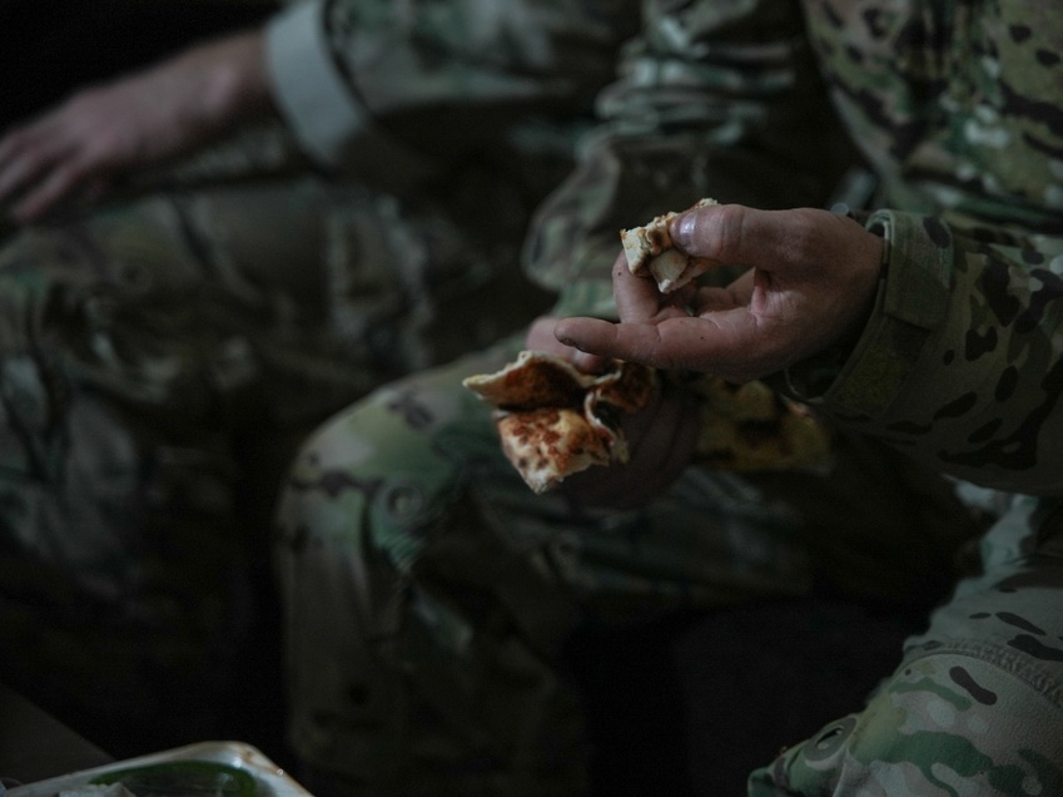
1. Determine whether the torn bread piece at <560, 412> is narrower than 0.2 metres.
yep
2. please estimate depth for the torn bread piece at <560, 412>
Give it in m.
The camera is 0.926 metres from the torn bread piece at <560, 412>.
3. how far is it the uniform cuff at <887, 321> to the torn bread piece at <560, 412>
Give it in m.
Best guess: 0.177 metres.
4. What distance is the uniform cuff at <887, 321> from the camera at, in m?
Maybe 0.872 metres.
